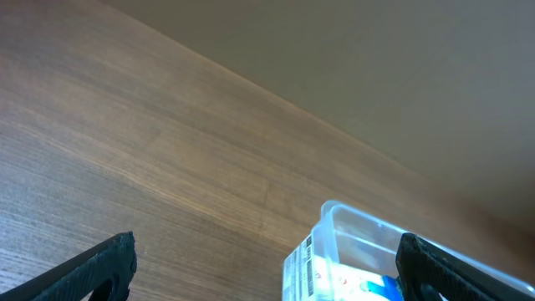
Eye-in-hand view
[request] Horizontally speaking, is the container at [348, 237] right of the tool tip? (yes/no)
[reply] yes
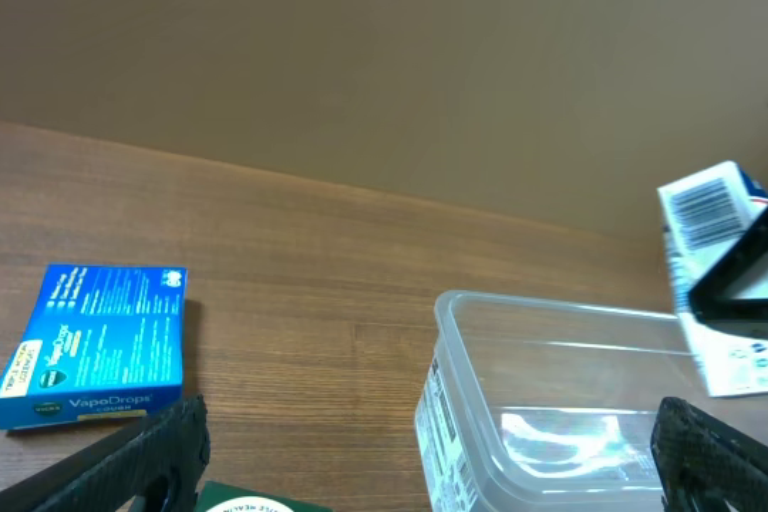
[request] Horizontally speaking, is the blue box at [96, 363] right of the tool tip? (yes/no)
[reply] no
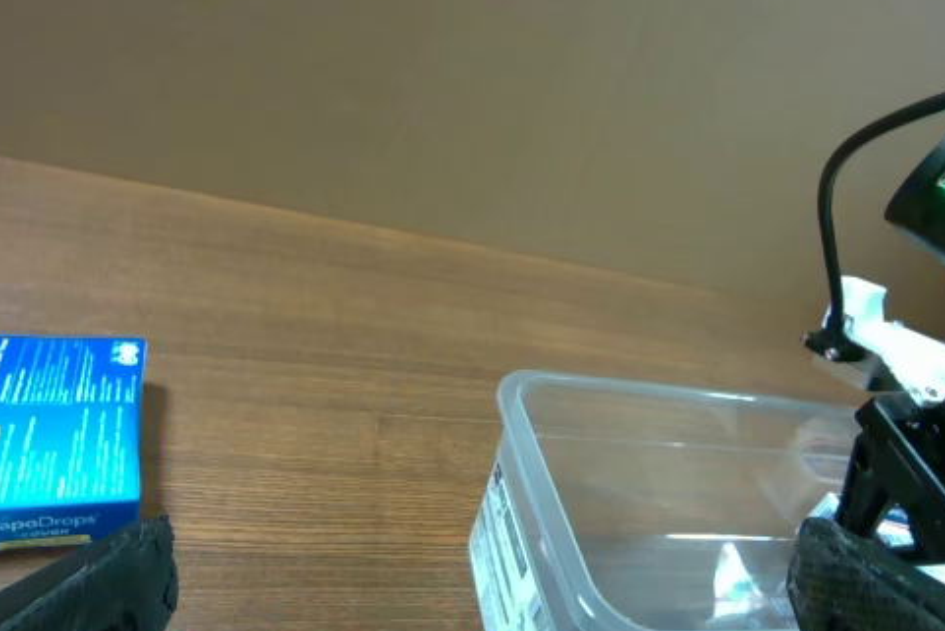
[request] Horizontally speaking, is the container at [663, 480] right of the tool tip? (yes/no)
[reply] yes
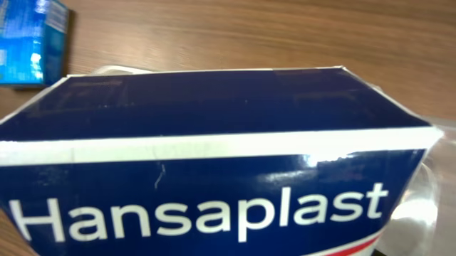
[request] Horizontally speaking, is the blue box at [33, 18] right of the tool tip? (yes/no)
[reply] no
